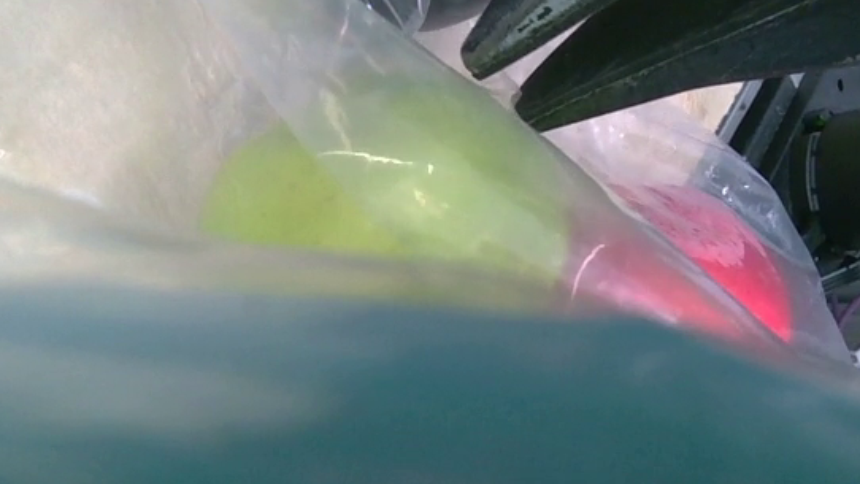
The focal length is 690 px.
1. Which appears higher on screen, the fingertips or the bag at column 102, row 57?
In the frame, the bag at column 102, row 57 appears higher than the fingertips.
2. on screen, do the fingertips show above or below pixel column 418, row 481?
In the image, the fingertips are above pixel column 418, row 481.
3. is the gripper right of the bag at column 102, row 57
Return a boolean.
True
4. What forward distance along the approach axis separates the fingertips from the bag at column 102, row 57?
It's 51 mm.
